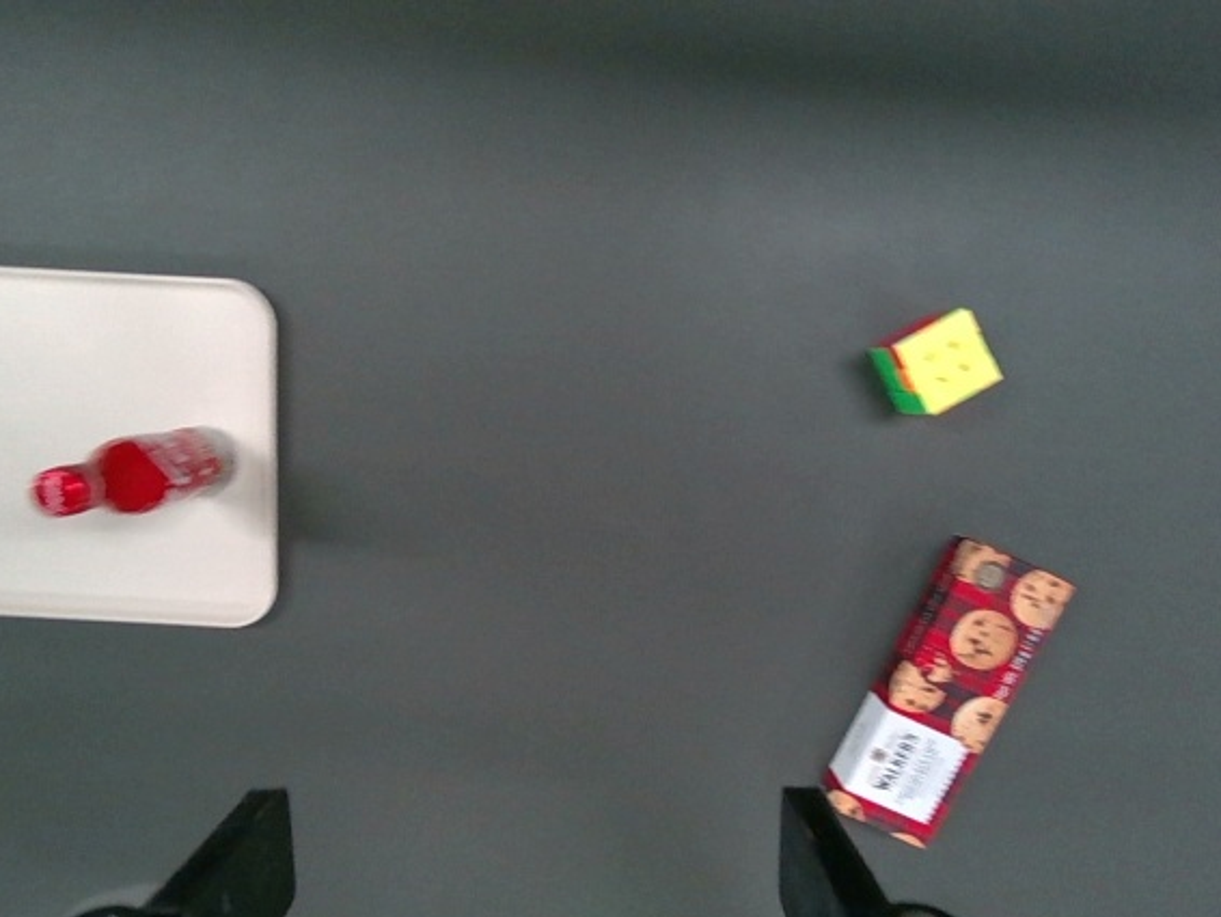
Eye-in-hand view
Input: Of the two upright gridlines in a rule-of-thirds overlay, which one, right or left, is more distant from the red cookie box near [937, 706]? Format: JSON
Output: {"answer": "left"}
Input: To crop this photo so the bottle near [141, 473] is cut out but the colourful puzzle cube near [937, 365] stays in, which side should be trimmed: right or left? Format: JSON
Output: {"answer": "left"}
Input: If I exchange the positions of the colourful puzzle cube near [937, 365] and the bottle near [141, 473], which way does the bottle near [141, 473] travel in this photo, left or right? Format: JSON
Output: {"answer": "right"}
